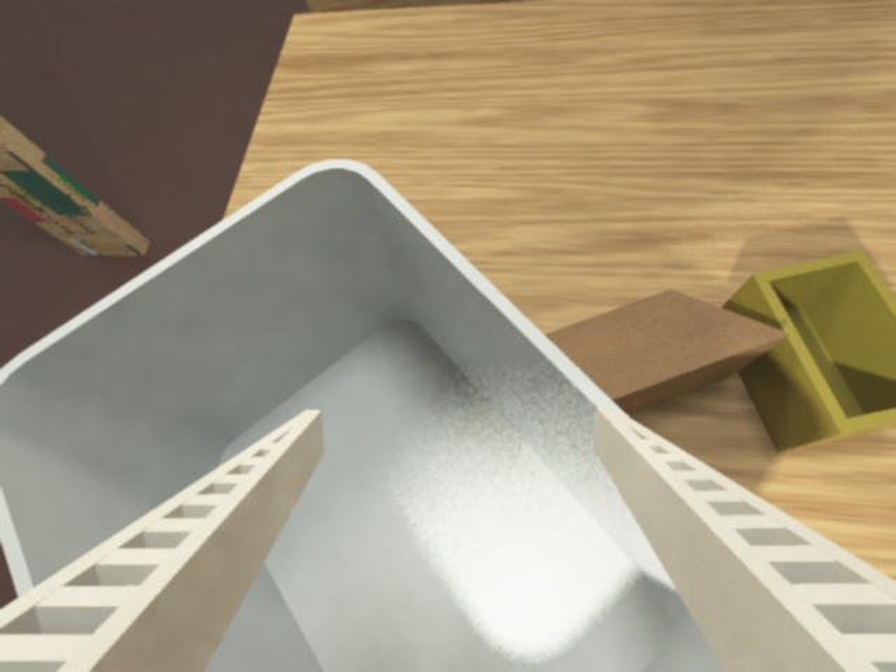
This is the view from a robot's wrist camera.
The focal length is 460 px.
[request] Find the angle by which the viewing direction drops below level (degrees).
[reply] About 66°.
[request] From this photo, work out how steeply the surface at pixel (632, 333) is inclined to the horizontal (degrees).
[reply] About 45°.
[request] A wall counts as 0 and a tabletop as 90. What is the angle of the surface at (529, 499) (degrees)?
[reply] About 90°.
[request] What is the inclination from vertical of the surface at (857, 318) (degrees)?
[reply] About 0°.
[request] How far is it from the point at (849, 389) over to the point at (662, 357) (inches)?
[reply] About 6.1 inches.
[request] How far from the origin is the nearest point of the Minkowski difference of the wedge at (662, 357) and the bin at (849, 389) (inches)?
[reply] About 0.3 inches.
